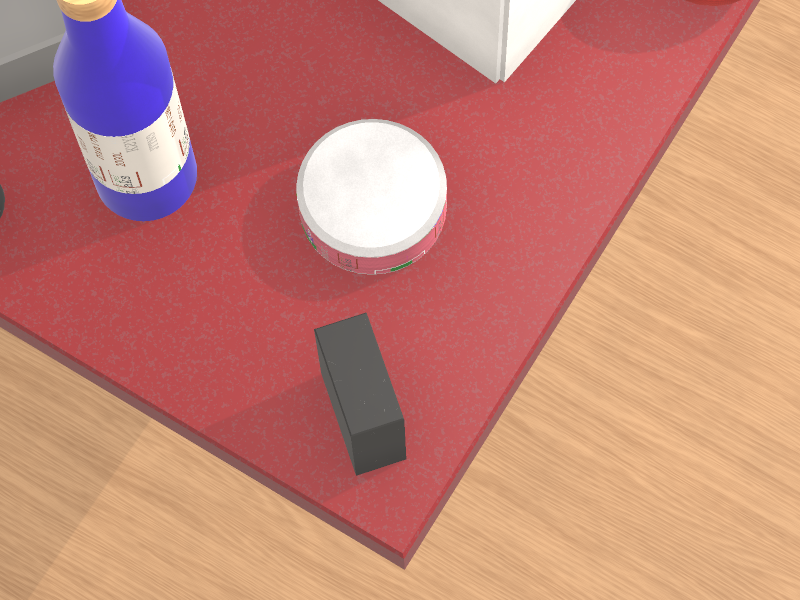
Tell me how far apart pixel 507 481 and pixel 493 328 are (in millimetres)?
693

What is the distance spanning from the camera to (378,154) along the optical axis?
116.4 centimetres

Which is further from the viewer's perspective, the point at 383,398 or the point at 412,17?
the point at 412,17

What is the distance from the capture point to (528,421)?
185.9cm

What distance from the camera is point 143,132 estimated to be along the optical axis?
108.6cm

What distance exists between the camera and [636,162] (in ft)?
3.930

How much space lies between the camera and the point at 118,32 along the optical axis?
1.018 meters

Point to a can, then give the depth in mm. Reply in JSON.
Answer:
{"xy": [372, 196], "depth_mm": 1155}

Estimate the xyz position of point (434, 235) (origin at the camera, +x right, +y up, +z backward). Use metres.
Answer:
(0.020, 0.037, -1.167)

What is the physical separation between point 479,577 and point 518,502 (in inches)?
3.01

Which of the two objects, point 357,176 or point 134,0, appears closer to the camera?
point 357,176

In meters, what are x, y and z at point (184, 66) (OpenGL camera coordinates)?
(-0.128, 0.139, -1.225)

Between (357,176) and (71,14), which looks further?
(357,176)

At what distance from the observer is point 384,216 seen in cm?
115.1

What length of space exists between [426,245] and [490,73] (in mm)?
118

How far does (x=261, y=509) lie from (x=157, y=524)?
0.093 metres

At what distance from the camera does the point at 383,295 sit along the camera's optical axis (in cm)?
117.2

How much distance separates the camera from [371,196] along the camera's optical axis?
115.5cm
